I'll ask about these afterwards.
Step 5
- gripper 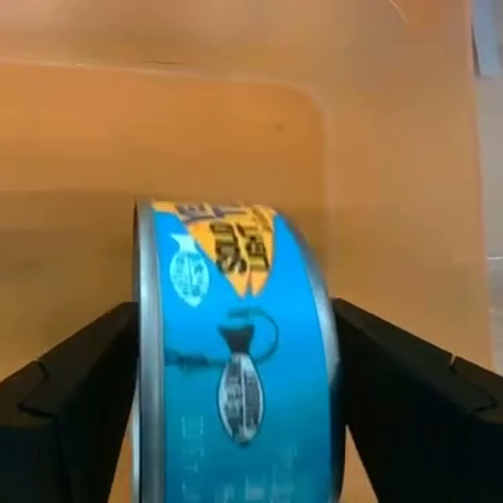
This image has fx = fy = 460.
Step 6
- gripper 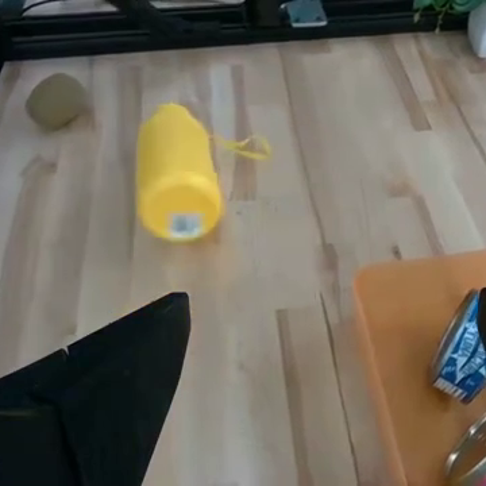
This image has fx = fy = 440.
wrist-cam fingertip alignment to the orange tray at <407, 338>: right: 8.1 cm / down: 16.4 cm
